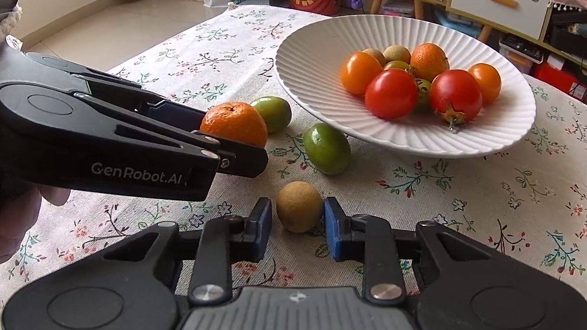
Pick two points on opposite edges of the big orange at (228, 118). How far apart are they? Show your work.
Real span ≈ 3.6 cm
Edge pixels: (205, 113), (266, 128)
Span in pixels = √((266 − 205)² + (128 − 113)²) = 63 px
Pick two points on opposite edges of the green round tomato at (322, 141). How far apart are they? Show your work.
Real span ≈ 3.3 cm
Edge pixels: (310, 127), (345, 169)
Span in pixels = √((345 − 310)² + (169 − 127)²) = 55 px
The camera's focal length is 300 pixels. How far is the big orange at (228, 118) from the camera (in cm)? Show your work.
Depth = focal length × real span / span in pixels = 300 × 3.6 / 63 = 17.1 cm
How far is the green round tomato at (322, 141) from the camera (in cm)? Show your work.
Depth = focal length × real span / span in pixels = 300 × 3.3 / 55 = 18.0 cm
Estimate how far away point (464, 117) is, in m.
0.173
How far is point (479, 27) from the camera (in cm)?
91.0
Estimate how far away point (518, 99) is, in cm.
17.9
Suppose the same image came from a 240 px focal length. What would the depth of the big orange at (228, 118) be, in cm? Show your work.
Depth = focal length × real span / span in pixels = 240 × 3.6 / 63 = 13.7 cm
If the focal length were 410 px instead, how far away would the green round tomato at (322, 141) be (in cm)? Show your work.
Depth = focal length × real span / span in pixels = 410 × 3.3 / 55 = 24.6 cm
